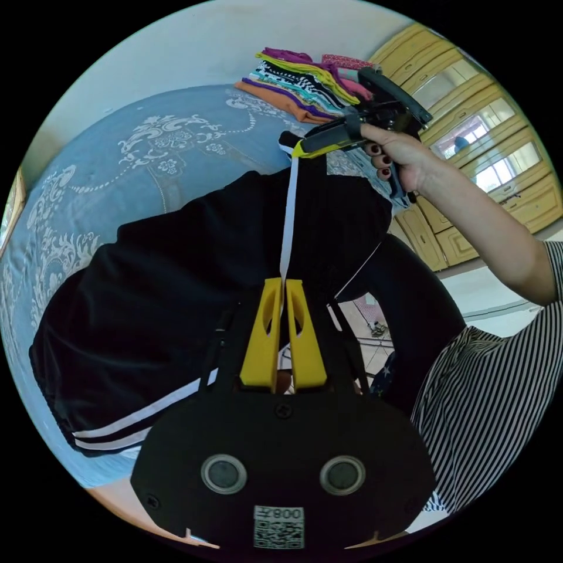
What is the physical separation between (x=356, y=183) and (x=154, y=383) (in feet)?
3.233

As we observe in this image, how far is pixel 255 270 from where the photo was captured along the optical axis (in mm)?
363

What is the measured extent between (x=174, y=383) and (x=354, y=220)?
2.318ft

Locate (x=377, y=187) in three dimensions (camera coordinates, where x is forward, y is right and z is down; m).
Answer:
(0.782, 0.566, -0.594)

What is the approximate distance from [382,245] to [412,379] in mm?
531

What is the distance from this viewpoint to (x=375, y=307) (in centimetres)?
177.8

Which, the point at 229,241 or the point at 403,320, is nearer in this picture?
the point at 229,241

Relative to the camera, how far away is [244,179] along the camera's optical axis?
39.9 cm

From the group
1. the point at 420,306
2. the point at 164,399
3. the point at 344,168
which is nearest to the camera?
the point at 164,399

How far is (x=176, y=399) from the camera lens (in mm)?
242

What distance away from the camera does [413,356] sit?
1.482 feet

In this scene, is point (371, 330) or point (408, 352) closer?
point (408, 352)

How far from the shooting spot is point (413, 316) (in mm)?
480

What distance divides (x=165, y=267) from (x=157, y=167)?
43.1 cm

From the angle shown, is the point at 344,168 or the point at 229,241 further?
the point at 344,168

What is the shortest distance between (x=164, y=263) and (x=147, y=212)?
24.3 cm

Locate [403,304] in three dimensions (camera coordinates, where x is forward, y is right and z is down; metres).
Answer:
(0.524, 0.457, 0.067)

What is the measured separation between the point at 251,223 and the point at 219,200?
0.101 metres

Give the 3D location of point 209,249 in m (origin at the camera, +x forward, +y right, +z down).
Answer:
(0.328, -0.160, -0.080)

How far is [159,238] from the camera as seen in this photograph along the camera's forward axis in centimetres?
25.4

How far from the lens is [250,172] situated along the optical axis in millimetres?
417

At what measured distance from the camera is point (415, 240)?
206.2 centimetres

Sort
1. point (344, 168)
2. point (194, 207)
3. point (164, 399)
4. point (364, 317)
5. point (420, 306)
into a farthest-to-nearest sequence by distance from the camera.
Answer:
1. point (364, 317)
2. point (344, 168)
3. point (420, 306)
4. point (194, 207)
5. point (164, 399)
